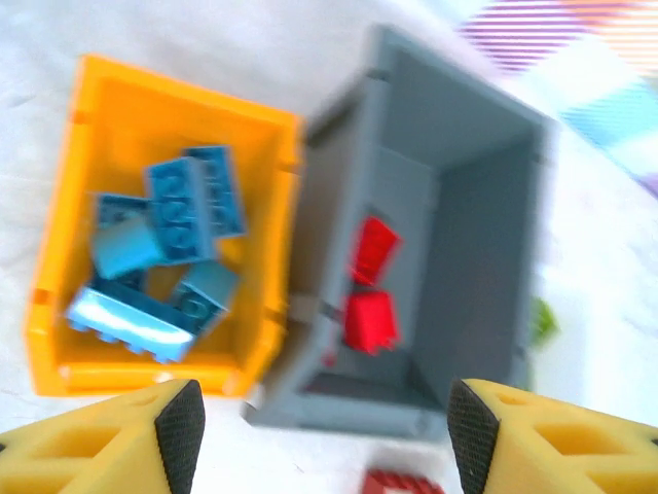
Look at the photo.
[request] After flipping this image so top swaps with bottom, is the blue brick near (x=204, y=292) on the right or left?
A. right B. left
[reply] B. left
[request] If a crop mistakenly cut the blue brick near (x=204, y=292) out of the photo, which half was removed, right or left?
A. right B. left
[reply] B. left
[request] Placing a thin print of this photo face down on a lightbox and looking down through the paper, which side would the small orange-yellow plastic bin near (x=136, y=117) appear on: left or right?
A. left B. right
[reply] B. right
